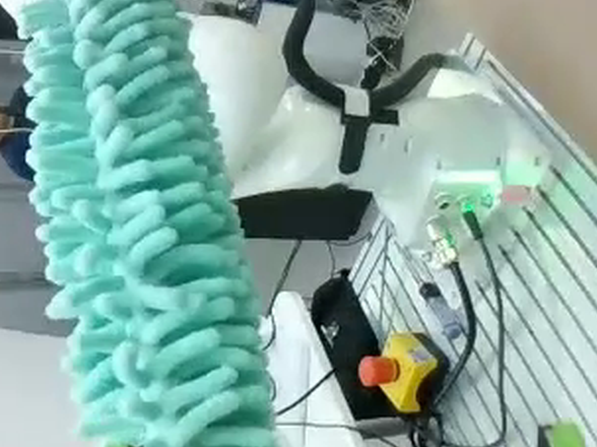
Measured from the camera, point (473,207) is 0.774 metres away.
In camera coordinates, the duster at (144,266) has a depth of 0.236 metres.
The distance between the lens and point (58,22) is 0.299 metres.
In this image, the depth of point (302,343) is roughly 1.018 metres.
